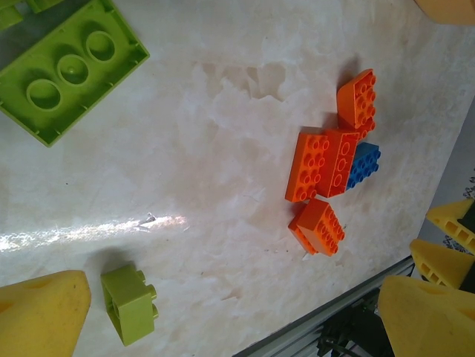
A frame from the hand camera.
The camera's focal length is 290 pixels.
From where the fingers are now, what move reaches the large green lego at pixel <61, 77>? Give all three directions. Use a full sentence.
The move that takes the tool tip to the large green lego at pixel <61, 77>, in its own frame, is 2.9 inches to the left, 2.3 inches up and 2.3 inches forward.
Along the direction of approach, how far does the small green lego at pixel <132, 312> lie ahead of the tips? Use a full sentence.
The approach depth from the fingertips to the small green lego at pixel <132, 312> is about 1.8 inches.
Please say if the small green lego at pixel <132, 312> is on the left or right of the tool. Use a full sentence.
To bring the tool in line with the small green lego at pixel <132, 312>, nudge it left.
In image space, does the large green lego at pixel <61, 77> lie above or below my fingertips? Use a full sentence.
In the frame, the large green lego at pixel <61, 77> is above the fingertips.
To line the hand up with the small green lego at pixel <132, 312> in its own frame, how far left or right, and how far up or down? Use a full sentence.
In the gripper's own frame, pointing the fingers straight at the small green lego at pixel <132, 312> calls for a shift of 2.3 inches to the left and 2.6 inches down.
